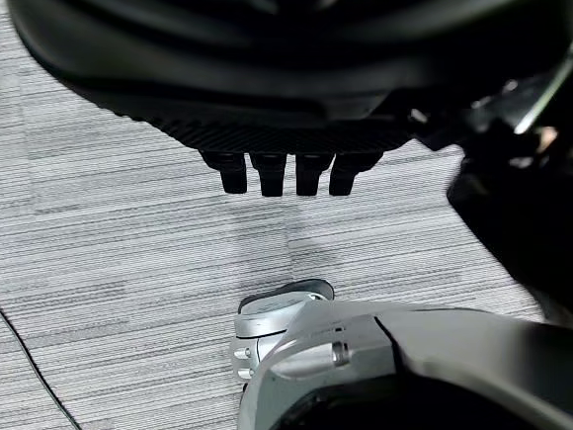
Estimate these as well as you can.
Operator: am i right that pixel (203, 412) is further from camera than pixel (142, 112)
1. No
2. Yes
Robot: 2. Yes
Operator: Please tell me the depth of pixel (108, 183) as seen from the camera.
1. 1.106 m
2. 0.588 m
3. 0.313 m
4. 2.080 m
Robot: 2. 0.588 m
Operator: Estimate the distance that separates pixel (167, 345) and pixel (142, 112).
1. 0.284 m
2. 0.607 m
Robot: 2. 0.607 m
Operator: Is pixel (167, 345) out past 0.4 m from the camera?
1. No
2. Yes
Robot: 2. Yes
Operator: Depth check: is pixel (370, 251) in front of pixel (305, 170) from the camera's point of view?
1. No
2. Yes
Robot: 1. No
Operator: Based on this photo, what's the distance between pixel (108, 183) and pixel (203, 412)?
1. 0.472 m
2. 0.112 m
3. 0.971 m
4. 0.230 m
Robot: 1. 0.472 m
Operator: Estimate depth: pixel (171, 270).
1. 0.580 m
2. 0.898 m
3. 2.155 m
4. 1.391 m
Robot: 1. 0.580 m
